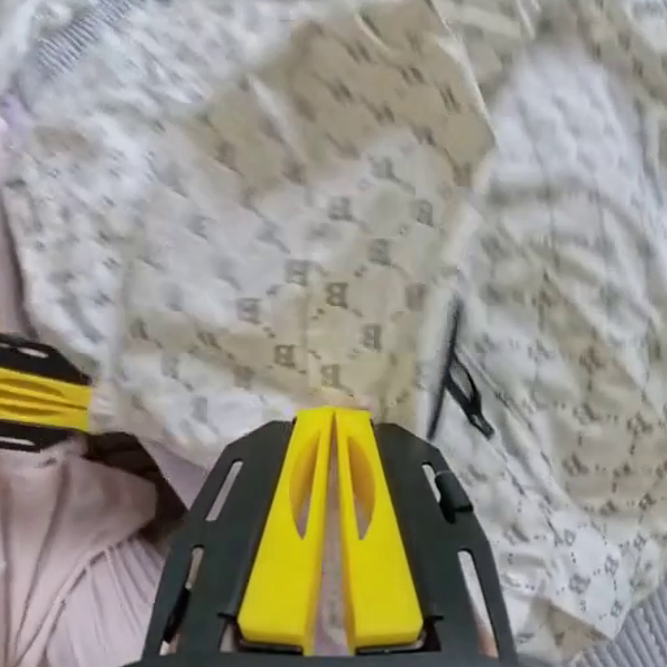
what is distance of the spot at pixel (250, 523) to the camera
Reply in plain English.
Roughly 7.0 cm.

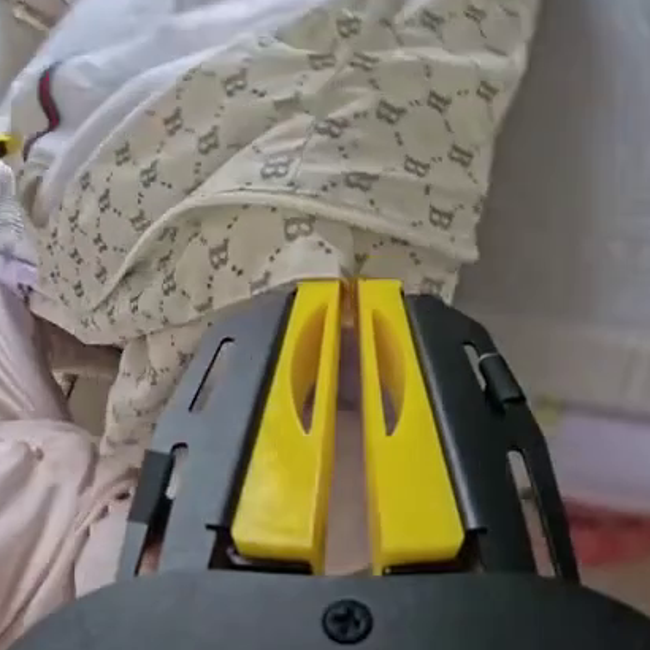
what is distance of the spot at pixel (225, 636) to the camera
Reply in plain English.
Roughly 4.7 cm.

